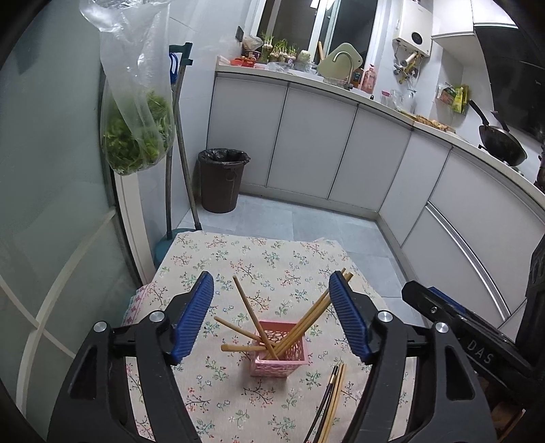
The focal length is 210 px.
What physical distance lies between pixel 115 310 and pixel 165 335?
18.13 inches

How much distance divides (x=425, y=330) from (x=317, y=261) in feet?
1.69

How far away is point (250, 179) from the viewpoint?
4.245 ft

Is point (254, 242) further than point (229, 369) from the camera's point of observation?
Yes

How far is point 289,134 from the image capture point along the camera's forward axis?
111.9 centimetres

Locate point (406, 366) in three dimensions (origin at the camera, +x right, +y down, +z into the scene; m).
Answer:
(0.311, 0.334, 0.324)

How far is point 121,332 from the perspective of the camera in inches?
2.63

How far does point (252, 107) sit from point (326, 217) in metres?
0.82

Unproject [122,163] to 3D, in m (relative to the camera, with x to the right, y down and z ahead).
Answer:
(-0.173, -0.069, 0.190)

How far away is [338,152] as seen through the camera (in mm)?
1165

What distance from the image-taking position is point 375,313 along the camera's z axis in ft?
0.27

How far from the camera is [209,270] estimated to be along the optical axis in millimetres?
481

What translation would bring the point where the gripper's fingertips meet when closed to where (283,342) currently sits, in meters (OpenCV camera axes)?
(0.017, 0.159, 0.169)

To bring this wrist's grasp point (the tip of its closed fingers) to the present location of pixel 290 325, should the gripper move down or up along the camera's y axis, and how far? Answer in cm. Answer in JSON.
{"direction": "down", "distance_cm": 13.2}

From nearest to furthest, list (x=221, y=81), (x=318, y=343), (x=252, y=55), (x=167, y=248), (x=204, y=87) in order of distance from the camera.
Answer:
(x=318, y=343)
(x=167, y=248)
(x=204, y=87)
(x=221, y=81)
(x=252, y=55)

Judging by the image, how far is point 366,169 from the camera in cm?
121.3

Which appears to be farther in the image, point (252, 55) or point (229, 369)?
point (252, 55)

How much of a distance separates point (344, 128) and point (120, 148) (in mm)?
1164

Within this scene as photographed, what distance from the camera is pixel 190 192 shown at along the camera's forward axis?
0.67 m

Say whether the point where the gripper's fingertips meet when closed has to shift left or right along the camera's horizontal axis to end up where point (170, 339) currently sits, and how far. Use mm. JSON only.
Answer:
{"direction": "left", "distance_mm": 40}

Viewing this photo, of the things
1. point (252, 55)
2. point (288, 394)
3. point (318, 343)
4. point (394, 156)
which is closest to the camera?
point (288, 394)

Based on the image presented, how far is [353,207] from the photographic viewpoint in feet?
4.52

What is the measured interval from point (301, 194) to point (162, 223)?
871 mm

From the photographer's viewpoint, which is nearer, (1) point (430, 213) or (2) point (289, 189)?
(1) point (430, 213)

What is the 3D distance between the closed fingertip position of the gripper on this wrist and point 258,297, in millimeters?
341

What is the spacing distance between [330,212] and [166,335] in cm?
141.3

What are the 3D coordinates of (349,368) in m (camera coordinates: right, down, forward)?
(0.157, 0.299, 0.332)
